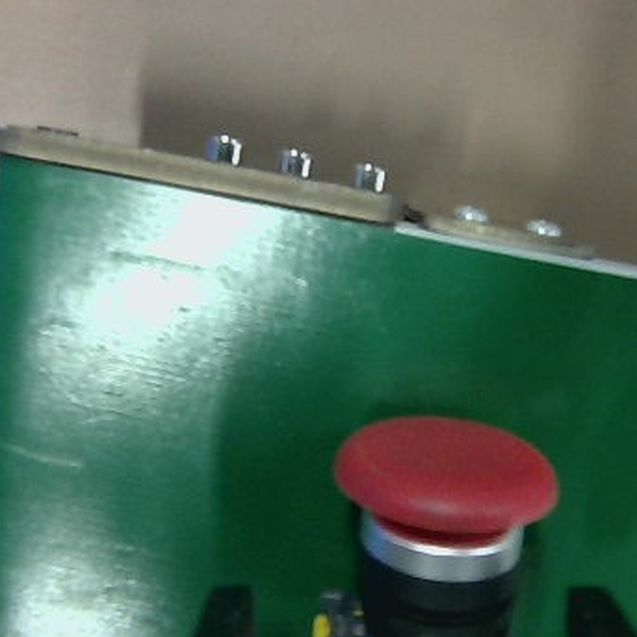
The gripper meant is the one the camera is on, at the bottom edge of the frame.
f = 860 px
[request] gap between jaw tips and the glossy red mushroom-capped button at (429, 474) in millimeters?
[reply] Approx. 31 millimeters
